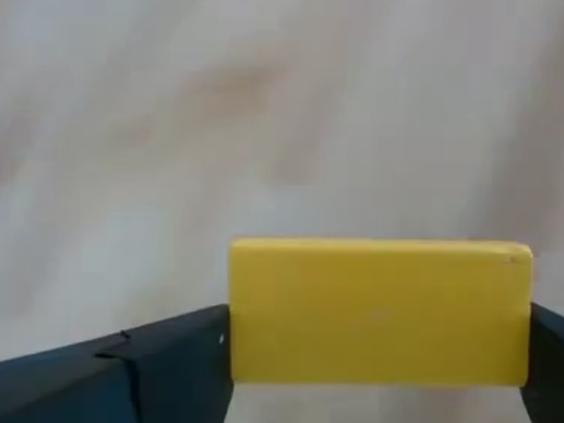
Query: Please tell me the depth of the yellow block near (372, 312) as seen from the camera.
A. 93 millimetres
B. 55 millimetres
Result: A.
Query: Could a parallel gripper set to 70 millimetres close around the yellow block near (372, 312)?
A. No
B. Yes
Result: B.
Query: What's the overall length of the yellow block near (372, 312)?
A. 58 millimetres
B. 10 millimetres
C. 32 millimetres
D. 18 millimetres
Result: A.
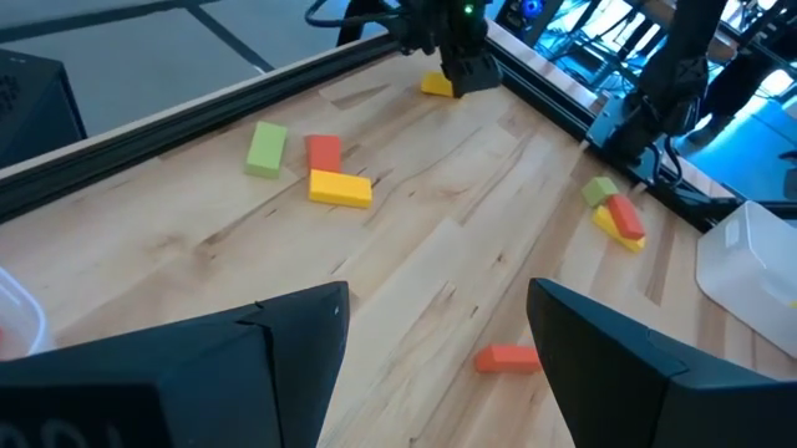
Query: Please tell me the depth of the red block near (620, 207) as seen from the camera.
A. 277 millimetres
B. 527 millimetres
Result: B.
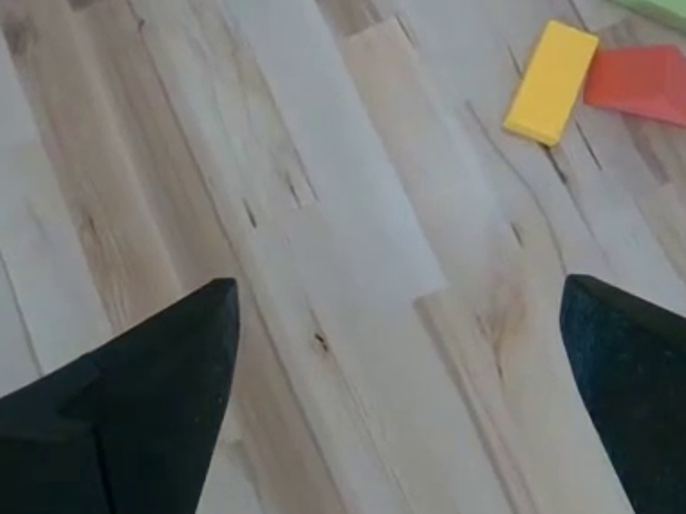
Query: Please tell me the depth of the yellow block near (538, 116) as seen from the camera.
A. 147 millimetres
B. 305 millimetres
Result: B.
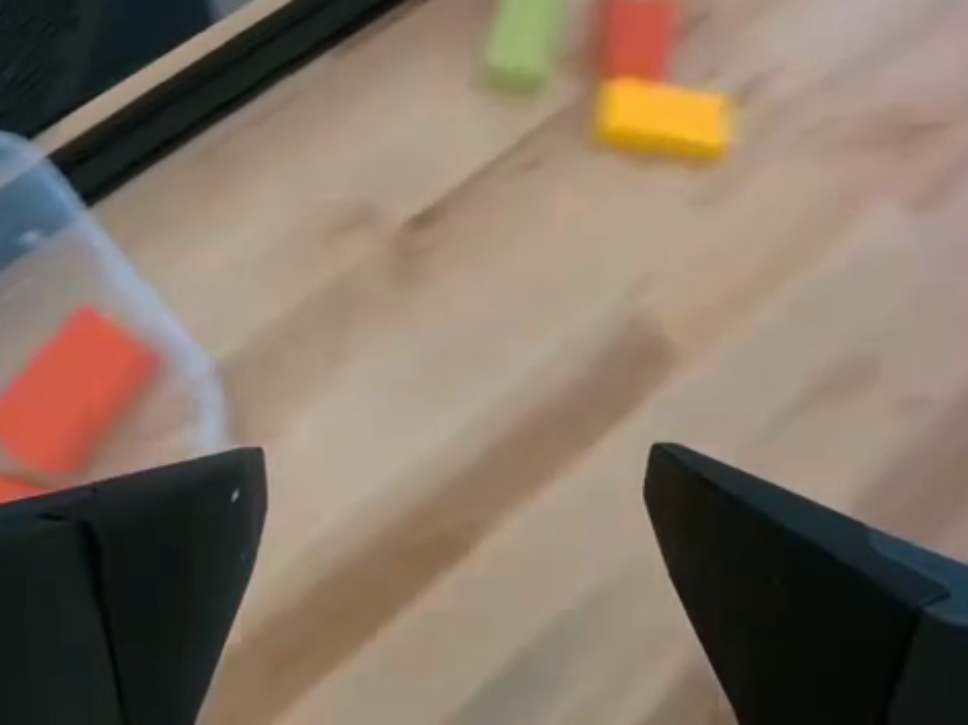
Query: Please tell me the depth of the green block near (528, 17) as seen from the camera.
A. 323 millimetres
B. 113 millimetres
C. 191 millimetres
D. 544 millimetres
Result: A.
